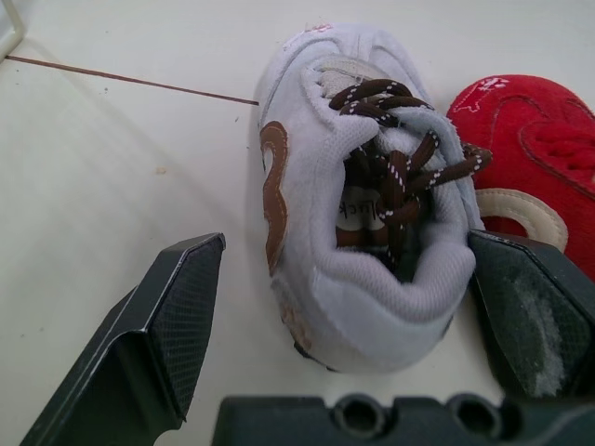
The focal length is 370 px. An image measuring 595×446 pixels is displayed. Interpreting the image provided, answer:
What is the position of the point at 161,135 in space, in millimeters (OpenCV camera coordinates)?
(-59, -38, 154)

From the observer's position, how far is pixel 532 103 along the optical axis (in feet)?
0.435

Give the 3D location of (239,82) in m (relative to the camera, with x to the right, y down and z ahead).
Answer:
(-0.028, -0.067, 0.172)

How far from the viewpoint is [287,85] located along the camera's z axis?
11.9 centimetres

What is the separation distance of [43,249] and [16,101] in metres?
0.072

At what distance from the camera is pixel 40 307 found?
11.8 centimetres

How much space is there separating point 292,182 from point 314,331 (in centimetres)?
3.6

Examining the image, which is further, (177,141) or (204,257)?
(177,141)

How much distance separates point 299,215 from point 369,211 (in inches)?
0.84

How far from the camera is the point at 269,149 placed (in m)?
0.109

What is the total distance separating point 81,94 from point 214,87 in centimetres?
5.8

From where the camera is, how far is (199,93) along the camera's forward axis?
6.54 inches

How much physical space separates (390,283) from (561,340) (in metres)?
0.032

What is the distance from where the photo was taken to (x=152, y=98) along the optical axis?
162 millimetres

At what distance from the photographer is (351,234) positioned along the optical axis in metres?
0.092

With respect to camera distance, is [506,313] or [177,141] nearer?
[506,313]

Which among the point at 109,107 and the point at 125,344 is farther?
the point at 109,107

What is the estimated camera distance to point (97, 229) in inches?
5.22

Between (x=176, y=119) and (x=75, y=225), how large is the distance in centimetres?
6.0

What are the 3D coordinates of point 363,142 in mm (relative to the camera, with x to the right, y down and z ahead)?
(15, -20, 88)

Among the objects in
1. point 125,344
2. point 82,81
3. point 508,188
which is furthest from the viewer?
point 82,81

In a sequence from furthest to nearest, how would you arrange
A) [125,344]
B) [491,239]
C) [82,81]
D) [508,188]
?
[82,81], [508,188], [491,239], [125,344]

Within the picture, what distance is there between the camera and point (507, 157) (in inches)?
4.70
